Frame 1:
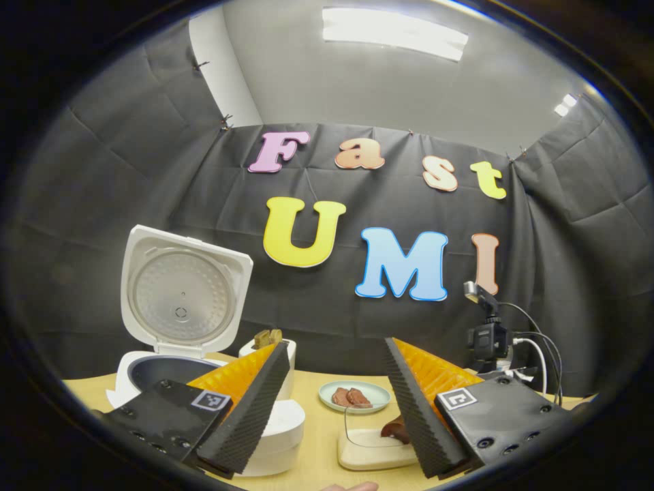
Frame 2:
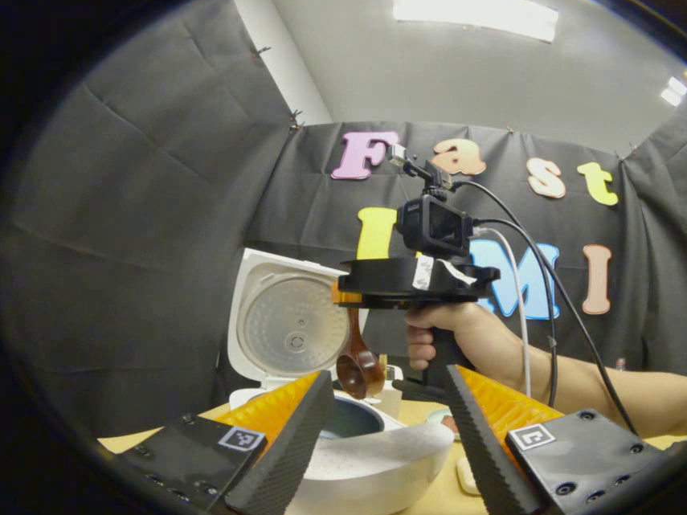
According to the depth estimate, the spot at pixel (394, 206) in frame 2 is 102.3 centimetres from the camera.
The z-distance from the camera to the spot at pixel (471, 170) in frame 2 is 96.2 centimetres.
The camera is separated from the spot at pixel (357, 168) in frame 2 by 114.2 centimetres.
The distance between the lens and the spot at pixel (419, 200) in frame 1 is 92.0 centimetres.
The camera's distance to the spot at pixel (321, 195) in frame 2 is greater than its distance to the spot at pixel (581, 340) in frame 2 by 52.5 centimetres.
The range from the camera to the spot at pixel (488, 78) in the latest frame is 147.4 centimetres.
